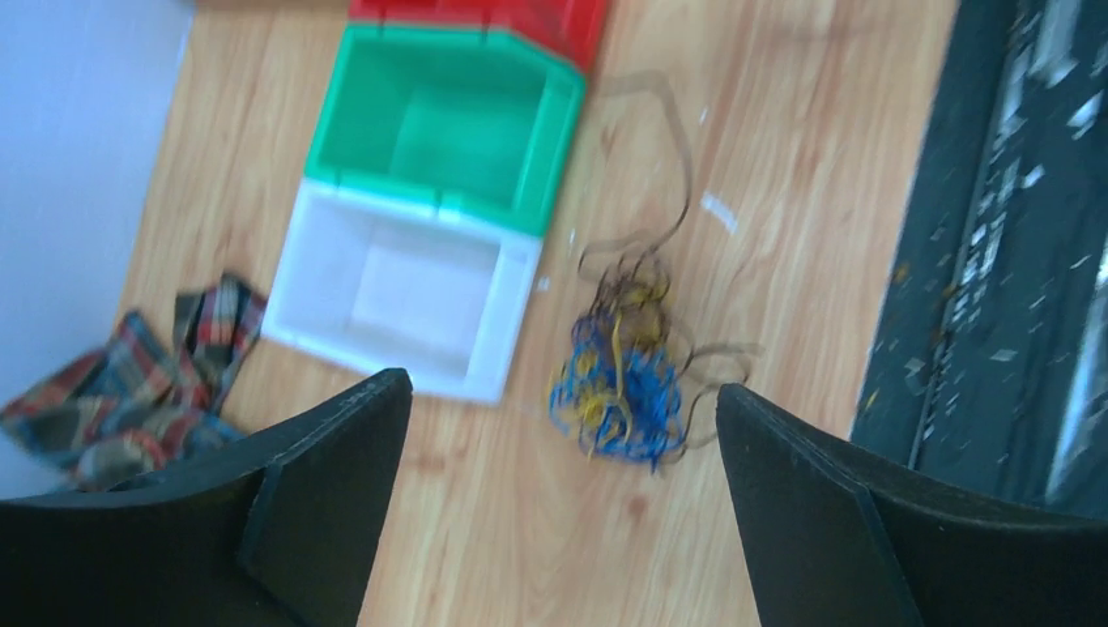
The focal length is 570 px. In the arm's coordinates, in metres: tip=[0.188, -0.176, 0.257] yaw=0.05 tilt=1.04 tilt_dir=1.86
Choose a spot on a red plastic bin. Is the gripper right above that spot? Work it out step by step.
Red plastic bin: pixel (567, 35)
Going straight down, the gripper lands at: (701, 392)
Gap right in the image ≈ -0.080 m
Gap up in the image ≈ 0.242 m
Image right, in the arm's axes = (cos(yaw), sin(yaw)) = (cos(0.05), sin(0.05)) = (0.999, 0.050)
Image up, in the arm's axes = (-sin(yaw), cos(yaw)) = (-0.050, 0.999)
Move = gap right * image right + gap up * image up = -0.080 * (0.999, 0.050) + 0.242 * (-0.050, 0.999) = (-0.092, 0.238) m
Goal = tip + move = (0.188, -0.176) + (-0.092, 0.238) = (0.096, 0.062) m
Length of the move = sqrt((-0.092)^2 + 0.238^2) = 0.255 m
Lined up (within 0.02 m)? 0.255 >= 0.02, so no
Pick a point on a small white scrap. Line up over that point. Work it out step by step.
Small white scrap: pixel (714, 205)
Going straight down, the gripper lands at: (701, 392)
Gap right in the image ≈ 0.010 m
Gap up in the image ≈ 0.128 m
Image right, in the arm's axes = (cos(yaw), sin(yaw)) = (cos(0.05), sin(0.05)) = (0.999, 0.050)
Image up, in the arm's axes = (-sin(yaw), cos(yaw)) = (-0.050, 0.999)
Move = gap right * image right + gap up * image up = 0.010 * (0.999, 0.050) + 0.128 * (-0.050, 0.999) = (0.004, 0.128) m
Goal = tip + move = (0.188, -0.176) + (0.004, 0.128) = (0.192, -0.048) m
Length of the move = sqrt(0.004^2 + 0.128^2) = 0.128 m
Lined up before the move (within 0.02 m)? 0.128 >= 0.02, so no
